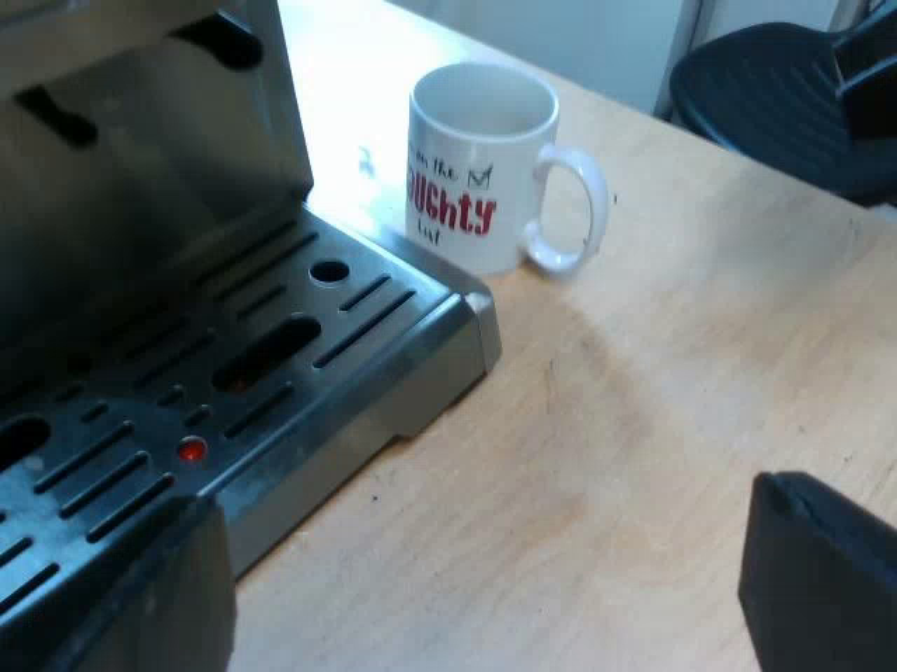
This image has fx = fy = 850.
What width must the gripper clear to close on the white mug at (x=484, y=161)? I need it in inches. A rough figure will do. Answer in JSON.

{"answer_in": 4}

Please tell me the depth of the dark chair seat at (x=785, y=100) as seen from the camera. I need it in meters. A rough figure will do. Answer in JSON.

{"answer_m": 1.03}

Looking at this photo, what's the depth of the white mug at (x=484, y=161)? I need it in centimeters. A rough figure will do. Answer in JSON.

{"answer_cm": 43}

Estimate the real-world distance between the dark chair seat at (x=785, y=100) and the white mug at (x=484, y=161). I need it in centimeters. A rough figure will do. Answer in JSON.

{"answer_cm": 74}

